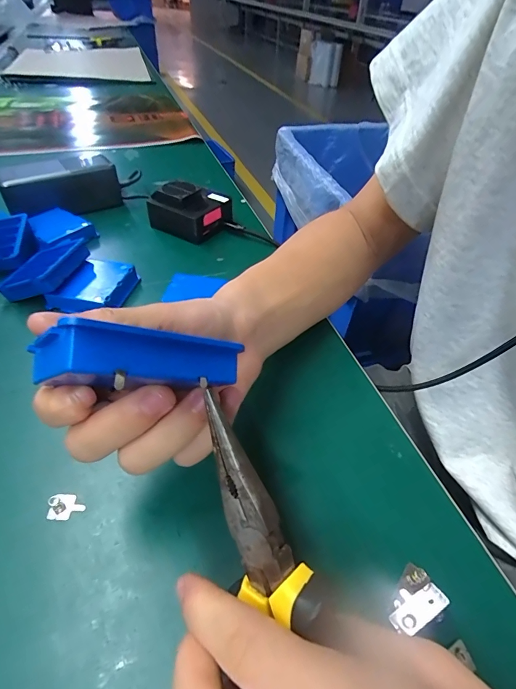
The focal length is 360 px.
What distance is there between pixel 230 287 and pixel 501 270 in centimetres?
19.5

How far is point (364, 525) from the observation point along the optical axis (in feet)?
0.712

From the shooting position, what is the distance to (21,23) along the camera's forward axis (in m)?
1.664

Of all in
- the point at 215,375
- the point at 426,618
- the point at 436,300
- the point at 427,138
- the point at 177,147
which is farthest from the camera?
the point at 177,147

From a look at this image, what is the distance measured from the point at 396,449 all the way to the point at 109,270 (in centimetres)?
30.3

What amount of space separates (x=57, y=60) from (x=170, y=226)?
1283 mm

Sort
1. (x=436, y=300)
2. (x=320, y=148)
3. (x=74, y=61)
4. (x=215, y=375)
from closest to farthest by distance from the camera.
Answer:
1. (x=215, y=375)
2. (x=436, y=300)
3. (x=320, y=148)
4. (x=74, y=61)

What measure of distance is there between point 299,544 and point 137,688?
10.0 centimetres

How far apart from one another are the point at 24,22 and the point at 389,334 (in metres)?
2.190

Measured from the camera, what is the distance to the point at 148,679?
16.1cm

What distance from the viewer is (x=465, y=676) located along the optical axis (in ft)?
0.384

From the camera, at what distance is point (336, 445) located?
0.830 ft

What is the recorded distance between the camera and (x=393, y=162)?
0.267 m

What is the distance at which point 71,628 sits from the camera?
172 mm

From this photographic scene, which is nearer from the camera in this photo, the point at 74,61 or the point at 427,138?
the point at 427,138

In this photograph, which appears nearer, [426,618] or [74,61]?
[426,618]

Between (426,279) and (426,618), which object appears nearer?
(426,618)

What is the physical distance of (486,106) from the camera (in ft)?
0.705

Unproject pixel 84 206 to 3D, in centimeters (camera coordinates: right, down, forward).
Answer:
(-21.9, -17.3, 46.4)

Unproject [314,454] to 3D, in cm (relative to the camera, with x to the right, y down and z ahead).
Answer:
(3.9, 7.5, 24.7)

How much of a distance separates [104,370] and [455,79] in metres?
0.260

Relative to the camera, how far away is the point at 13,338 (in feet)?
1.029

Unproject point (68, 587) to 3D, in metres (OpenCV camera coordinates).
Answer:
(-0.098, 0.125, 0.184)
